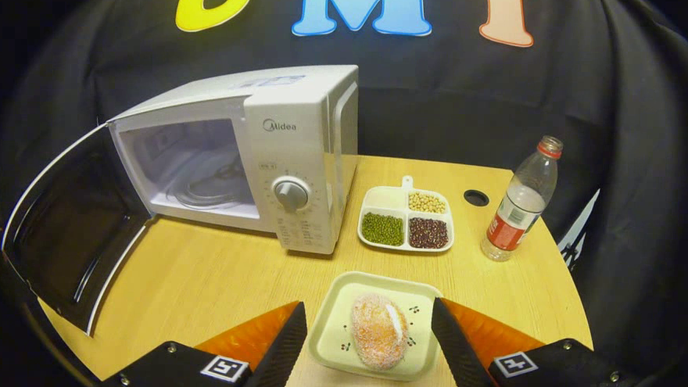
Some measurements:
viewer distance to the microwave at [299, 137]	9 inches
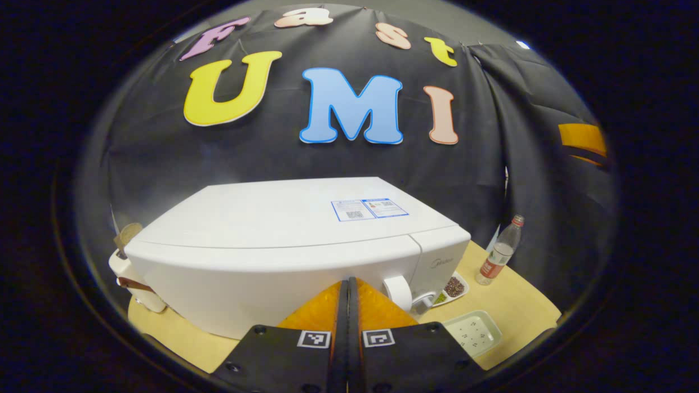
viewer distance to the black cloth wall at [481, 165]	27 inches
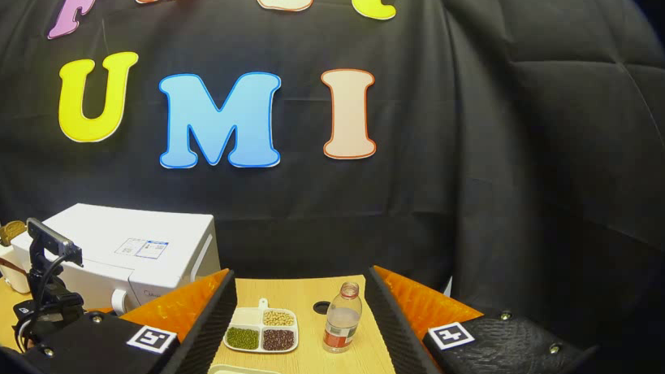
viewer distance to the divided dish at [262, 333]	18 inches
